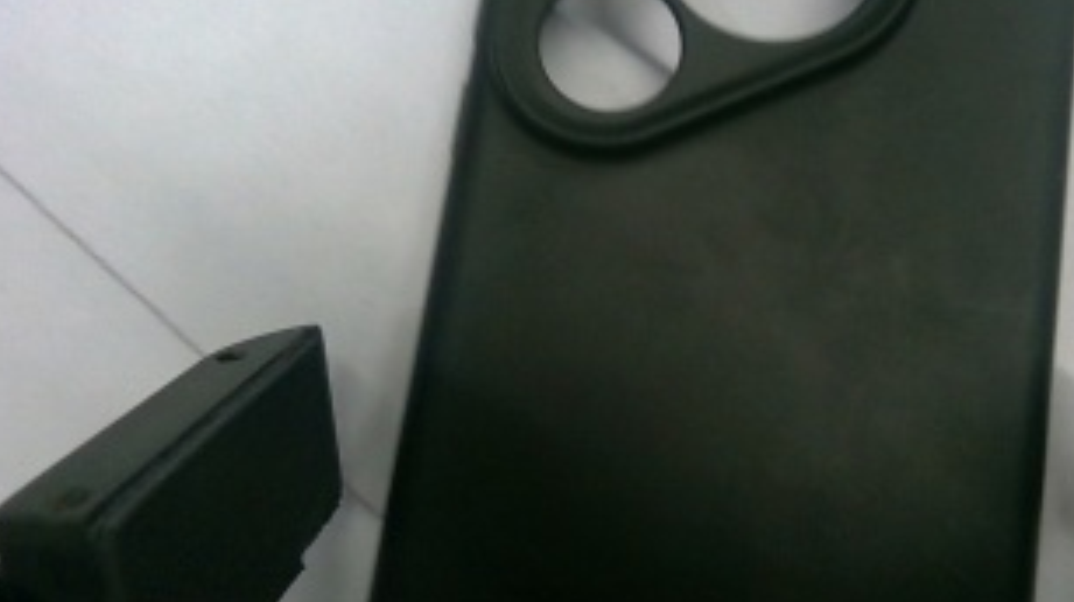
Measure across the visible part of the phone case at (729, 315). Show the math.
Physical size ~ 7.7 cm
Edge pixels: (428, 293), (1052, 340)
Size in pixels = sqrt((1052 - 428)**2 + (340 - 293)**2) = 626 px
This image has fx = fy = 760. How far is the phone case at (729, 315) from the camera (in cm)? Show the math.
Distance = focal length * physical size / size in pixels = 760 * 7.7 / 626 = 9.3 cm
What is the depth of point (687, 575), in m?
0.087
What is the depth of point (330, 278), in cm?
10.3
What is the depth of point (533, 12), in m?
0.101
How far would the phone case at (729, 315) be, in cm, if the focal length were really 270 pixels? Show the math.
Distance = focal length * physical size / size in pixels = 270 * 7.7 / 626 = 3.3 cm
